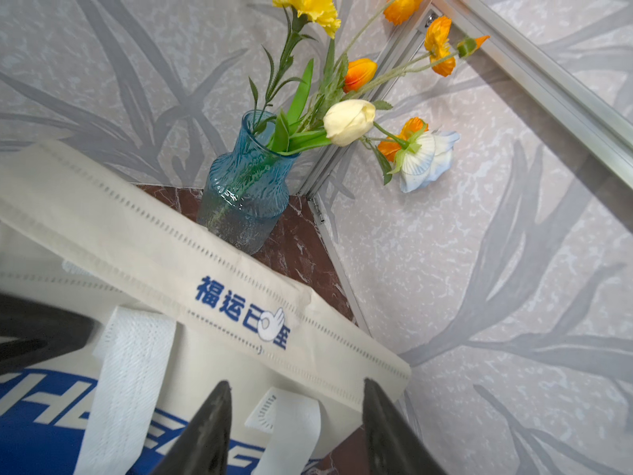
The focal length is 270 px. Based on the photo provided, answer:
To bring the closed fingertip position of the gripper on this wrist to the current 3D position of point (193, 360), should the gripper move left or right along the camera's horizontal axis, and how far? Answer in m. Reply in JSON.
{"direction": "left", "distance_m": 0.052}

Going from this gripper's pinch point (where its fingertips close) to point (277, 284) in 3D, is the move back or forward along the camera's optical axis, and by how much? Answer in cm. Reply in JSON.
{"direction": "forward", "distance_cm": 3.2}

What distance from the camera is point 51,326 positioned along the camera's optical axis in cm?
9.9

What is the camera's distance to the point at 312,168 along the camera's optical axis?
1.948 feet

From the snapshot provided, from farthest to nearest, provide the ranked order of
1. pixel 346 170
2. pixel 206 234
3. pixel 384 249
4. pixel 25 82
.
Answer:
1. pixel 346 170
2. pixel 384 249
3. pixel 25 82
4. pixel 206 234

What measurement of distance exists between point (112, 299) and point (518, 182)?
42.4 centimetres

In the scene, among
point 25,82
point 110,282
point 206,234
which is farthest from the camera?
point 25,82

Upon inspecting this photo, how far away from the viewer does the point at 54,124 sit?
345mm

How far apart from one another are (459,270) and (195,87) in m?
0.462

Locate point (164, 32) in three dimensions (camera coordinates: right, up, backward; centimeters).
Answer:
(-19.0, 23.8, -31.9)

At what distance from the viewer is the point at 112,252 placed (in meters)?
0.090

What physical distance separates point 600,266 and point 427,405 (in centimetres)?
29.1

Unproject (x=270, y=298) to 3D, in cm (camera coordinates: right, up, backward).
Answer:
(-2.2, -2.7, -12.3)

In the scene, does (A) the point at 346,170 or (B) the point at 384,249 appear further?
(A) the point at 346,170

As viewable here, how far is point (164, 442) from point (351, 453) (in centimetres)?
32.6

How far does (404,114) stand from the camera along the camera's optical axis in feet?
1.519

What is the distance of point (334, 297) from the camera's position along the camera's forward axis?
1.656 ft

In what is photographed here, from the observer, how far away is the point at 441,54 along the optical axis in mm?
315

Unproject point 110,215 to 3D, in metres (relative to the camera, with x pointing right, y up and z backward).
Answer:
(-0.076, 0.008, -0.092)

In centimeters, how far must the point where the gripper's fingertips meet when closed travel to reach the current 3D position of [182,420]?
7.9

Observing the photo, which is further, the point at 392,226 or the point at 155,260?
the point at 392,226

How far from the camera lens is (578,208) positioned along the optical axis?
31.2 centimetres

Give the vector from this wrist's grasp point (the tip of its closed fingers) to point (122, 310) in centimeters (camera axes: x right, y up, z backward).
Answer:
(-7.5, 2.2, -1.2)

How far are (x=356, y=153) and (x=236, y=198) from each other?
28.8 centimetres

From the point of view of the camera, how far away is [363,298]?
1.771ft

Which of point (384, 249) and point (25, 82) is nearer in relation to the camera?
point (25, 82)

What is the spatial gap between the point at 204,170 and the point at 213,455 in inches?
19.83
